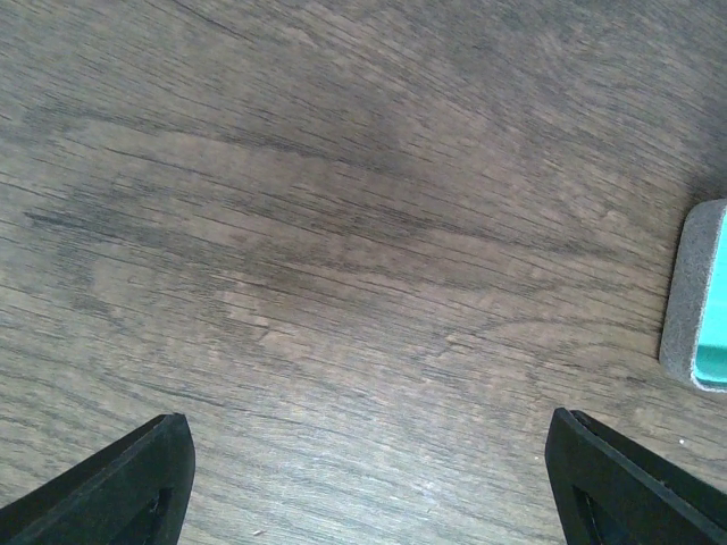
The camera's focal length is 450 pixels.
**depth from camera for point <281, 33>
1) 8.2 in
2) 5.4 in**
2

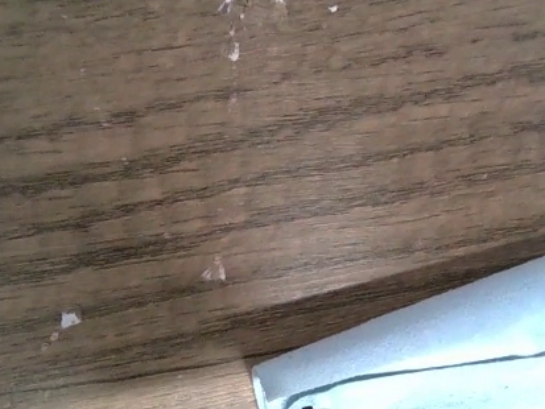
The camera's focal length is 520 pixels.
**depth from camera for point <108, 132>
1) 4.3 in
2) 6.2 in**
1

